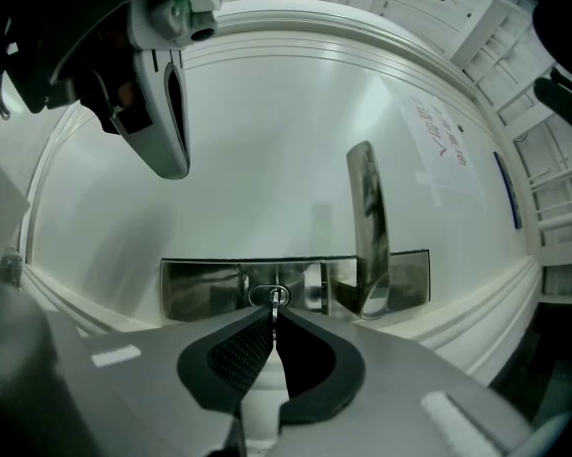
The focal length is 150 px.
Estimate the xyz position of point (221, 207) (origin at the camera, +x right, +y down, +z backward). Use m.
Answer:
(-0.071, -0.023, -0.158)

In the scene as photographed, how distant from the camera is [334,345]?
0.195 feet

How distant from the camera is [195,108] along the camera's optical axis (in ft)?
0.61

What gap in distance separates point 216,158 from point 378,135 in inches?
9.16

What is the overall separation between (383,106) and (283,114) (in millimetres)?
192

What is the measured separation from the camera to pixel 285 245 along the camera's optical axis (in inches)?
6.01

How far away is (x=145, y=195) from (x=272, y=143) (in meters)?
0.18

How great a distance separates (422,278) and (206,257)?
0.838 ft

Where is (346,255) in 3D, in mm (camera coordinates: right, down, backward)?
(65, 28, -154)

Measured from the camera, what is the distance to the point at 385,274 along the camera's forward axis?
8.4cm

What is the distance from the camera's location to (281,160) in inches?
6.78

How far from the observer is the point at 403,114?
20.9 cm

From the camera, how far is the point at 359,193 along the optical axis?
106 millimetres

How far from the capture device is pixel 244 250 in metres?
0.15

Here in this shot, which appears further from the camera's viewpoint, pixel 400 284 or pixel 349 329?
pixel 400 284

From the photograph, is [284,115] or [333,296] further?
[284,115]

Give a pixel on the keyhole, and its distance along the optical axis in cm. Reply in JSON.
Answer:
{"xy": [276, 297], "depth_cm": 13.1}

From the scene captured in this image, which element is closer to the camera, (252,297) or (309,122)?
(252,297)
